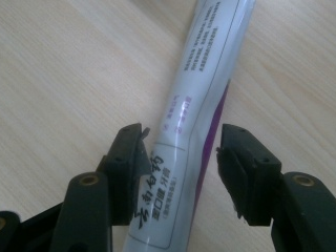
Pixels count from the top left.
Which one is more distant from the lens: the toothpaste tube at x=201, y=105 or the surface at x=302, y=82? the surface at x=302, y=82
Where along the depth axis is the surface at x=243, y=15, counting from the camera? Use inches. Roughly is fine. 5 in
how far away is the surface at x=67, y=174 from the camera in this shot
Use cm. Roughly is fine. 13 cm
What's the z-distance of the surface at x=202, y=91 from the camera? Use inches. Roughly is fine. 5 in
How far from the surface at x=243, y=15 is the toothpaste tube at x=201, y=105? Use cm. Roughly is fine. 6 cm
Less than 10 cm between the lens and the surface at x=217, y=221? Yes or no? no
